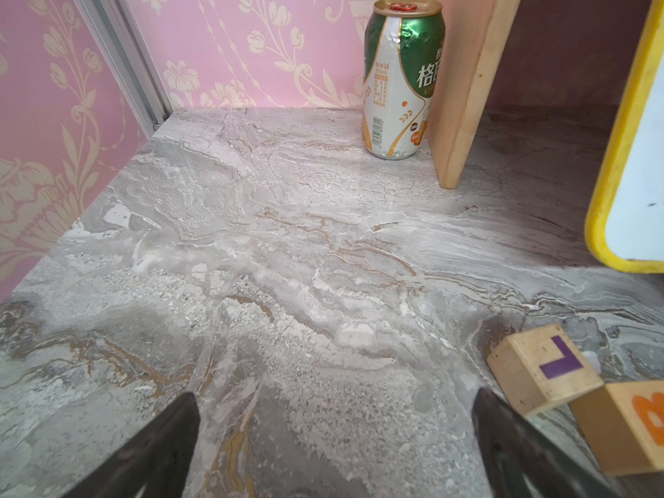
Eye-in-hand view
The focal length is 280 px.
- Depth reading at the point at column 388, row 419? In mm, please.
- 145 mm
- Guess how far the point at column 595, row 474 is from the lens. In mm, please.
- 127 mm
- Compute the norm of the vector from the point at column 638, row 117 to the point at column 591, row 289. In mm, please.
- 118 mm
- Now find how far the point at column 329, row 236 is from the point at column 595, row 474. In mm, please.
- 191 mm
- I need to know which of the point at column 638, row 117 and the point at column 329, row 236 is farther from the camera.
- The point at column 329, row 236
